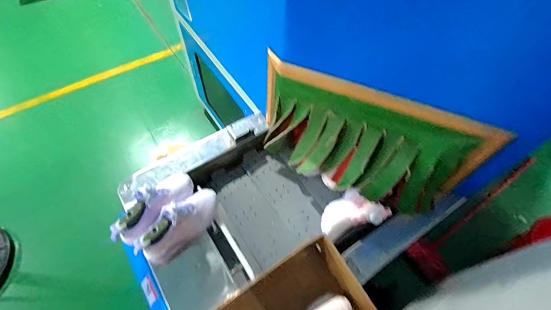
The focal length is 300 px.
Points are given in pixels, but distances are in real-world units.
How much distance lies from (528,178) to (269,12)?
1820mm

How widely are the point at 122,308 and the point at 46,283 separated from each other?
373 millimetres

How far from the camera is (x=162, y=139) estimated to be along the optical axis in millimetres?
1921

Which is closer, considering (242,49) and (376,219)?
(376,219)

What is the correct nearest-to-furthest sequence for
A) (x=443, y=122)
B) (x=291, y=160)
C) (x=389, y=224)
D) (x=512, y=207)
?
(x=443, y=122) → (x=389, y=224) → (x=291, y=160) → (x=512, y=207)

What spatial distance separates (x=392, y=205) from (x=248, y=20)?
1.288m

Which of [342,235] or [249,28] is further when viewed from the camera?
[249,28]

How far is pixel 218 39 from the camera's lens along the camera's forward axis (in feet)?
5.762

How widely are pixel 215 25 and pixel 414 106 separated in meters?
1.290

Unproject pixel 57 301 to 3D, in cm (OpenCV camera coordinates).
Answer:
(-103.8, 69.8, 142.9)

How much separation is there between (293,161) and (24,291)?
1.434 meters

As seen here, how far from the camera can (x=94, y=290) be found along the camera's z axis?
1.510m

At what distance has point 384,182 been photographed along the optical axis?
0.801m

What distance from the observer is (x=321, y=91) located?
799 millimetres

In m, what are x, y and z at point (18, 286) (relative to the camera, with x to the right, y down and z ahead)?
(-1.181, 0.603, 1.380)

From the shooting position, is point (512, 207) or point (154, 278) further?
point (512, 207)

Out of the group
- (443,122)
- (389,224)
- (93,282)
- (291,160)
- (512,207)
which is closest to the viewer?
(443,122)

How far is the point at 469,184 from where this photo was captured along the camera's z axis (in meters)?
0.805

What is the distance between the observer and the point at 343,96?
31.13 inches

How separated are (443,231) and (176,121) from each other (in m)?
1.633

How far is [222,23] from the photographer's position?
1.658 meters

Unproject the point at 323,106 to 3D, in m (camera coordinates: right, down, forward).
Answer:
(0.130, -0.133, 0.818)

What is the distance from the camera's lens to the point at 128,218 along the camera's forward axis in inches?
28.27
